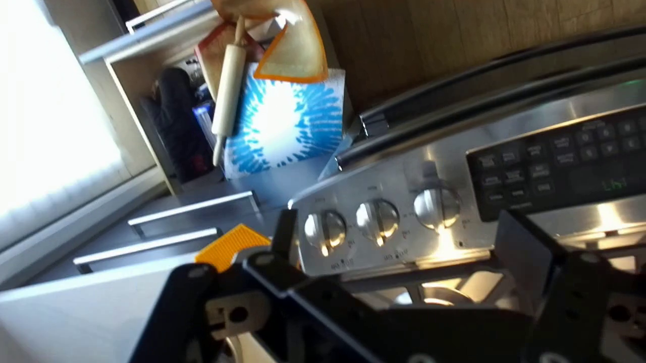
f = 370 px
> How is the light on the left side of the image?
Very bright and overexposed.
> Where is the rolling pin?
It is in the open drawer, next to a blue and white patterned item.
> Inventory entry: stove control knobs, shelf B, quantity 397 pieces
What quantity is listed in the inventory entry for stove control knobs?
397 pieces
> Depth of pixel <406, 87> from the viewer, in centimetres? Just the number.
129.6
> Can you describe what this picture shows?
It is a tilted view of a kitchen with a stainless steel stove with knobs and, beside it, an open drawer holding utensils, with dark gripper parts at the bottom.
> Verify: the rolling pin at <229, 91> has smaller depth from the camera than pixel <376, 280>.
No
